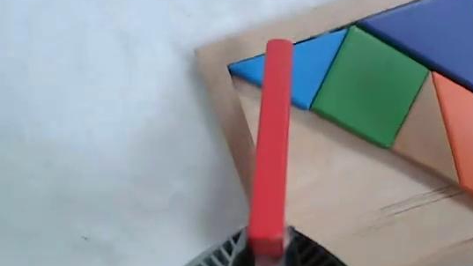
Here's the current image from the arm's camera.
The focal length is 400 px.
1. the green square, width
Answer in cm. Tell me briefly.
Looks like 3.3 centimetres.
2. What's the z-distance of the dark blue triangle from the camera? Answer in cm. Tell me briefly.
14.0 centimetres or so.
3. How far would I have to move to get from the dark blue triangle at (436, 33) to the green square at (370, 84) in a straight line? Answer in cm. Tell me briefly.
About 2.8 centimetres.
